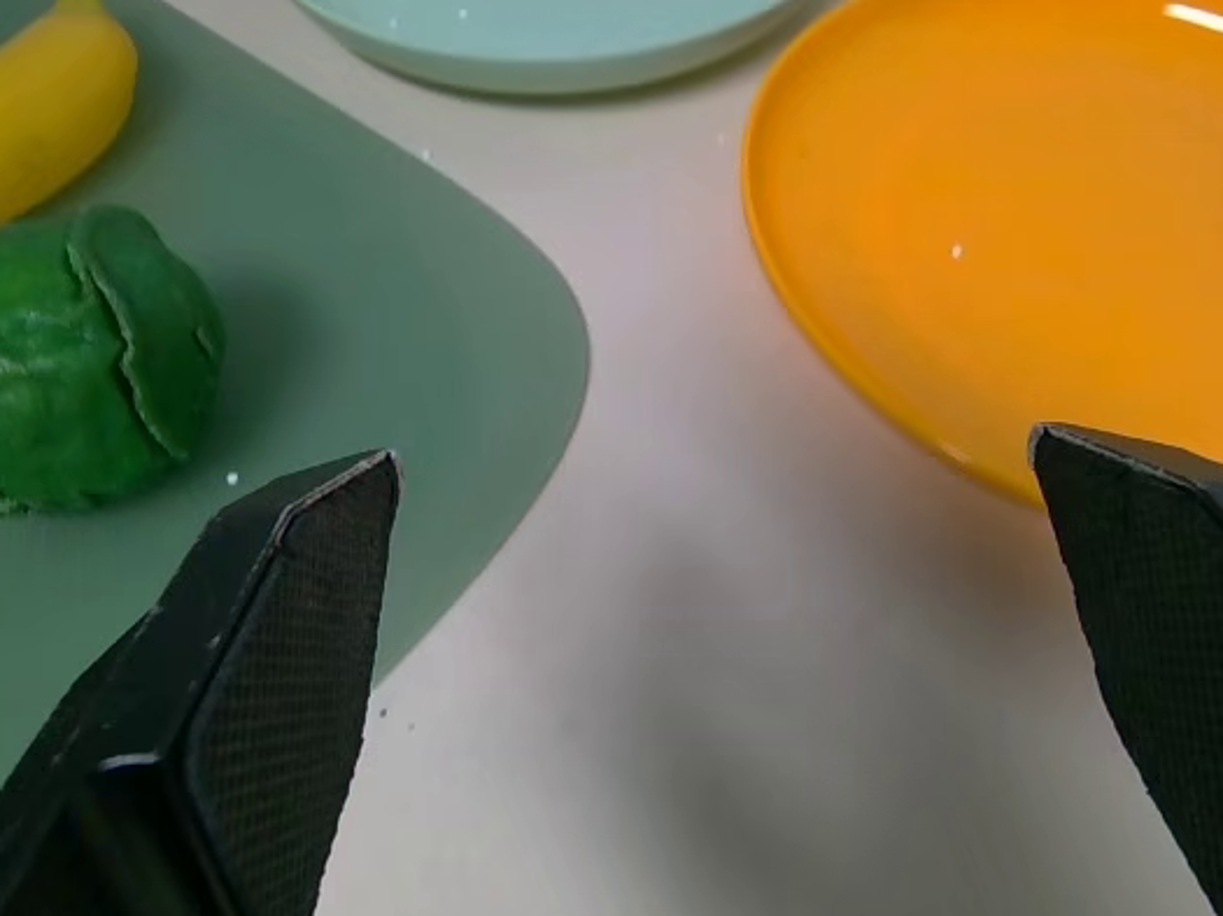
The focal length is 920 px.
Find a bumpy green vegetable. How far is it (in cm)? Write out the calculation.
Pixel: (57, 339)
Endpoints: (58, 220), (58, 509)
Span in pixels = 509 - 220 = 289 px
Physical span ≈ 5.3 cm
Distance = focal length × physical span / span in pixels = 920 × 5.3 / 289 = 16.9 cm
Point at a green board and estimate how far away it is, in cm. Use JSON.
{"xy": [355, 336], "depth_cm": 21.7}
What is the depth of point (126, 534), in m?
0.183
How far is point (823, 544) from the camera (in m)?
0.189
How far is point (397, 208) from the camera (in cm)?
24.4
